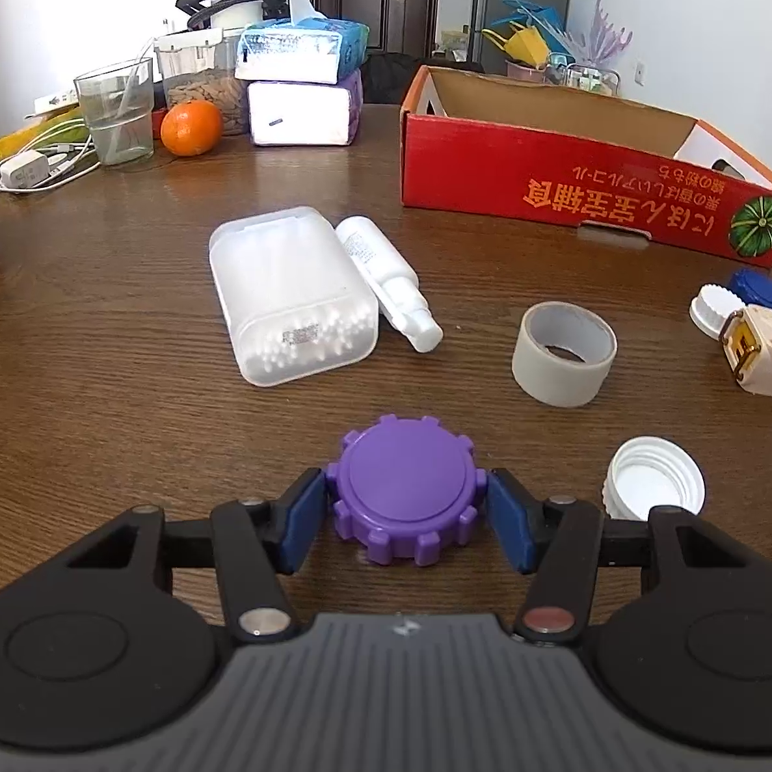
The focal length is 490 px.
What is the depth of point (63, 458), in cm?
16.5
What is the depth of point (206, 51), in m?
0.38
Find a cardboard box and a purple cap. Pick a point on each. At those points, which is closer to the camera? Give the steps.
Cardboard box: at (484, 145), depth ≈ 29.0 cm
Purple cap: at (405, 482), depth ≈ 14.2 cm
Depths: 14.2 < 29.0
Closer to the camera: purple cap
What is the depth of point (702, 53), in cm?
105.6
